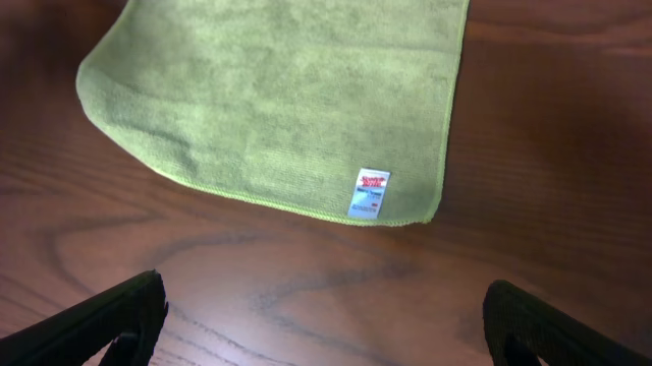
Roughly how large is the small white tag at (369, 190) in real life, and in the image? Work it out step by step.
Actual span ≈ 3.6 cm
Edges: (362, 217), (375, 169)
Span in pixels = sqrt((375 - 362)^2 + (217 - 169)^2) = 50 px
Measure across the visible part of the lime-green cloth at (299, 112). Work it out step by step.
Actual span ≈ 28.6 cm
Edges: (86, 112), (449, 112)
Span in pixels = 449 - 86 = 363 px
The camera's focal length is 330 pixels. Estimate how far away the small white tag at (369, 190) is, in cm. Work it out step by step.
Distance from the camera = focal length * actual span / span in pixels = 330 * 3.6 / 50 = 23.8 cm
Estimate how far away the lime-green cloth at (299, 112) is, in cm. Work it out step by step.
Distance from the camera = focal length * actual span / span in pixels = 330 * 28.6 / 363 = 26.0 cm
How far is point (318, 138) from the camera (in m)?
0.250
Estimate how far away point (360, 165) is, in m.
0.240
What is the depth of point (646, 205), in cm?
21.3
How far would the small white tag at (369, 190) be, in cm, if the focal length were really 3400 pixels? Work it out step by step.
Distance from the camera = focal length * actual span / span in pixels = 3400 * 3.6 / 50 = 244.8 cm
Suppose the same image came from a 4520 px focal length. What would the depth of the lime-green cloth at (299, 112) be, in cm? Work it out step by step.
Distance from the camera = focal length * actual span / span in pixels = 4520 * 28.6 / 363 = 356.1 cm
